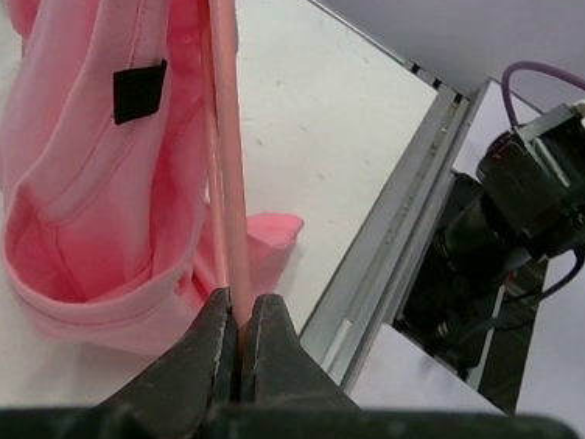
Input: Point (353, 323) is how far from the camera (inches)? Just the number.
Output: 17.2
Input: how far away is point (542, 372) from the camera in this shot
Answer in inches. Just the number.
Output: 19.3
Input: Nearer to camera: point (576, 296), or point (77, 388)?
Output: point (77, 388)
Input: Find out if point (515, 324) is farther than 50 inches from the camera
Reply YES or NO.
Output: NO
Input: Who's farther from the camera here, point (455, 143) or point (139, 214)?
Output: point (455, 143)
Input: Estimate the real-world distance between point (542, 372) and point (139, 214). Answer in inches. Just the number.
Output: 15.5
